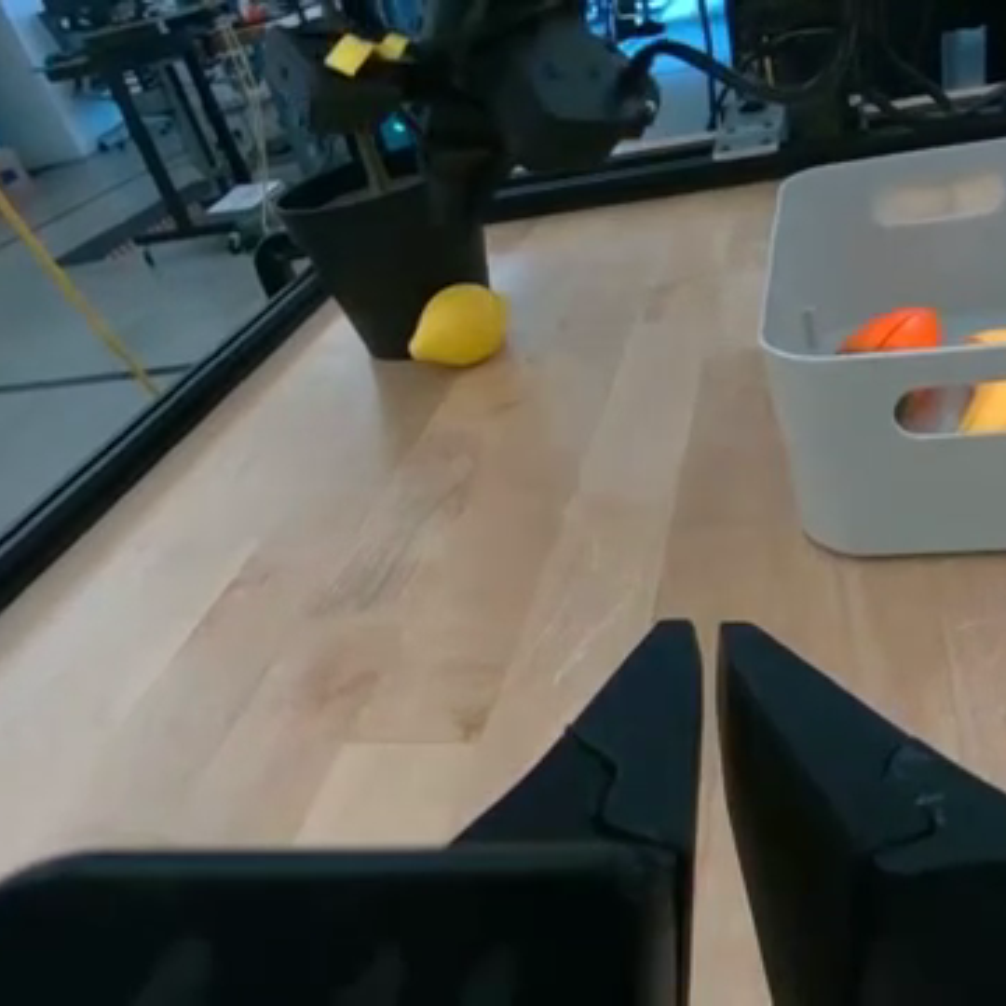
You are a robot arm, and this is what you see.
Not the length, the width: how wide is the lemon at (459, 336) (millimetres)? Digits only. 48
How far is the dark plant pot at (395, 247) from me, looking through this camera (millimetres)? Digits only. 501
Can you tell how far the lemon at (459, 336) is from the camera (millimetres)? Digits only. 500
